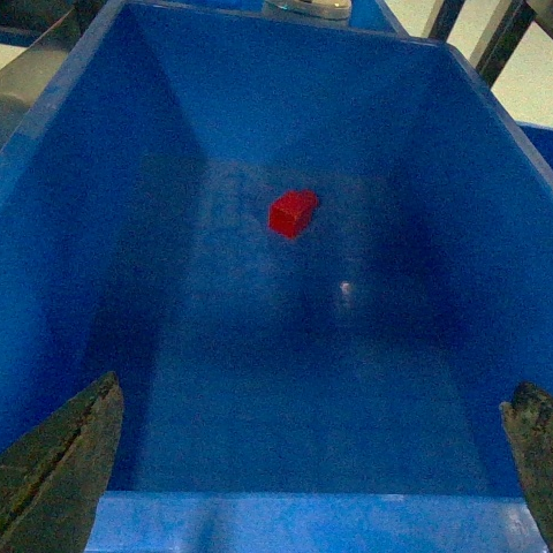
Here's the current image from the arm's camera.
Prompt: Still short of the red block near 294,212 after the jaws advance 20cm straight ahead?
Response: yes

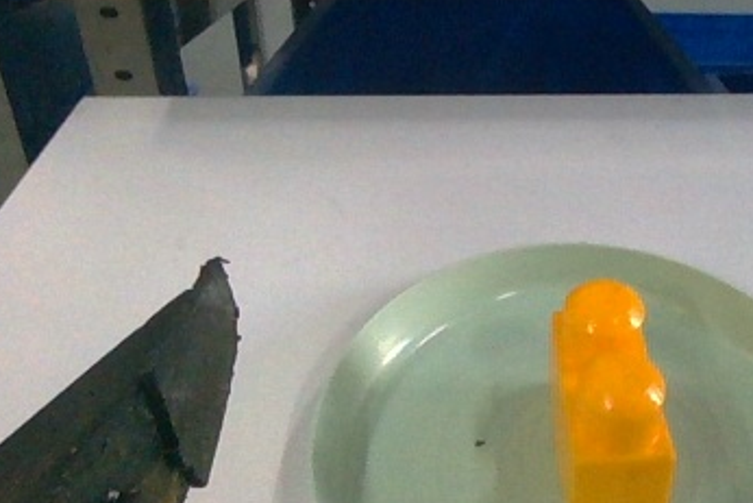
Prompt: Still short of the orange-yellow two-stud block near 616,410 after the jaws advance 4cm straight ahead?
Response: yes

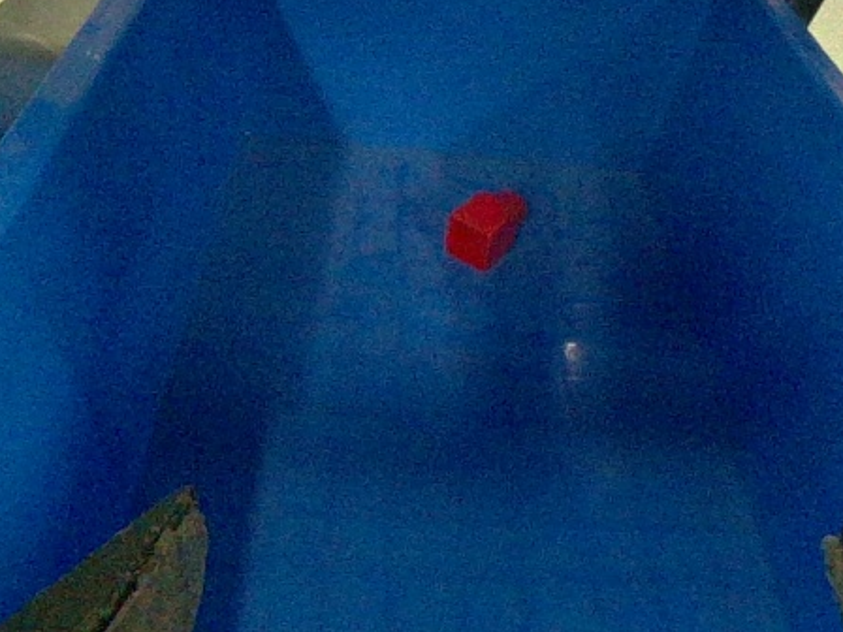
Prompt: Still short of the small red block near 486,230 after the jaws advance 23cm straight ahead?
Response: yes

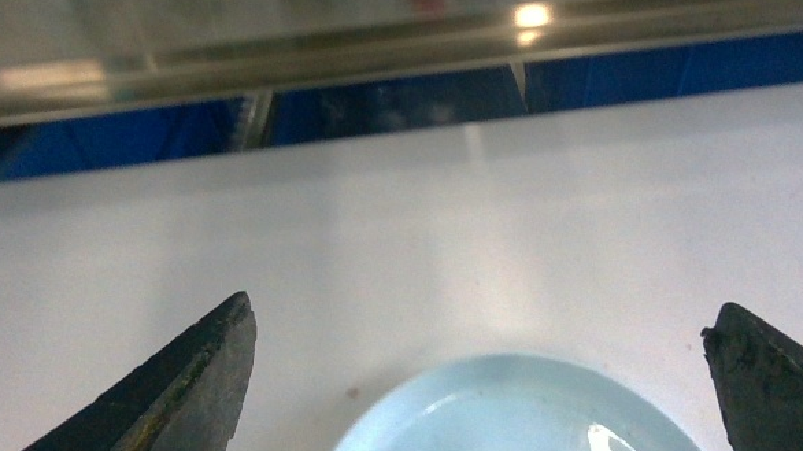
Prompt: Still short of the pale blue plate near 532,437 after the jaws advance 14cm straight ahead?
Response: no

